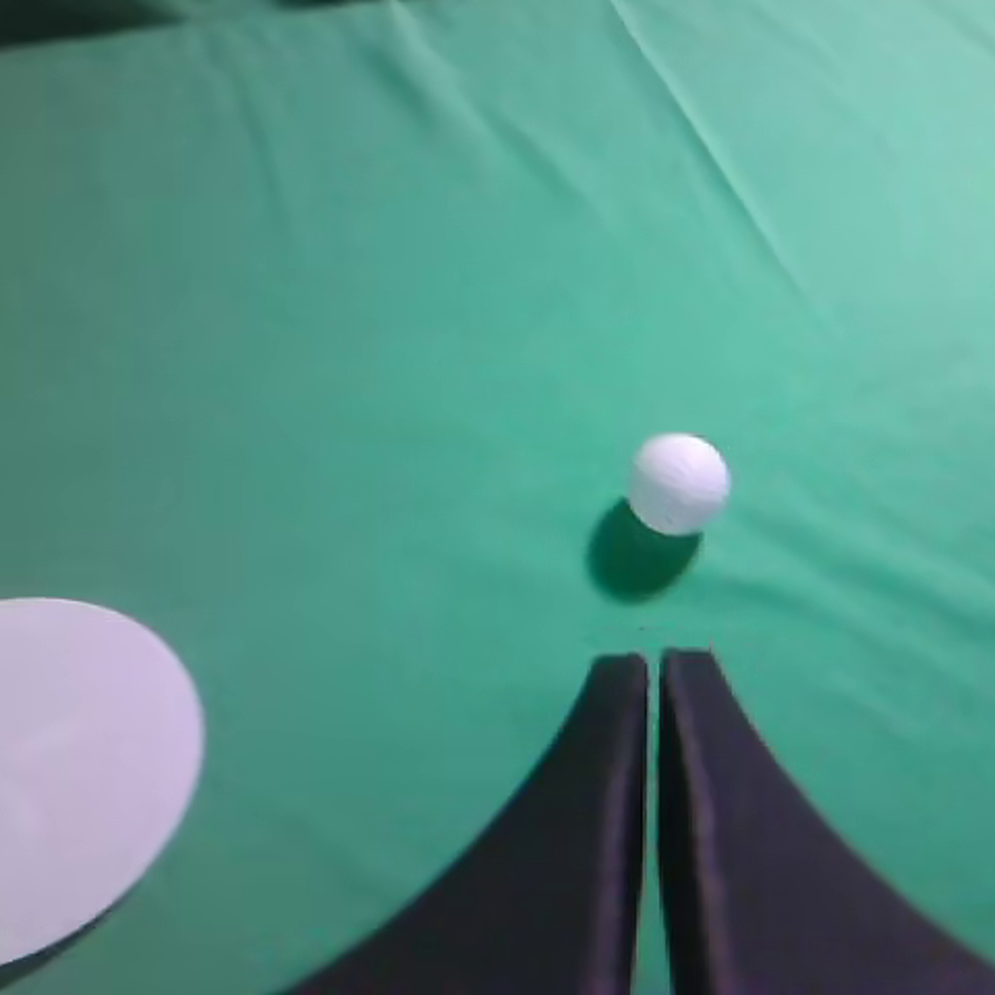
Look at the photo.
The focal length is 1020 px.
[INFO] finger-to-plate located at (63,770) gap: 294 mm.
